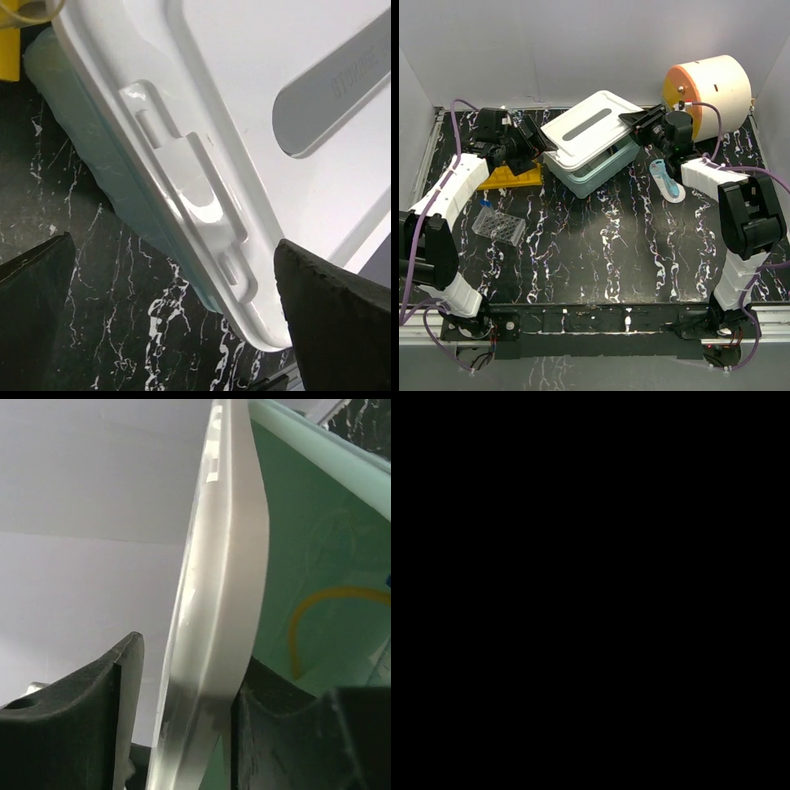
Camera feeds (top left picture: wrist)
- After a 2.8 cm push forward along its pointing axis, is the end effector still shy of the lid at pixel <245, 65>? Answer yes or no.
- Yes
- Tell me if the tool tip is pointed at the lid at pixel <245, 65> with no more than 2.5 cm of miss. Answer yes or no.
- No
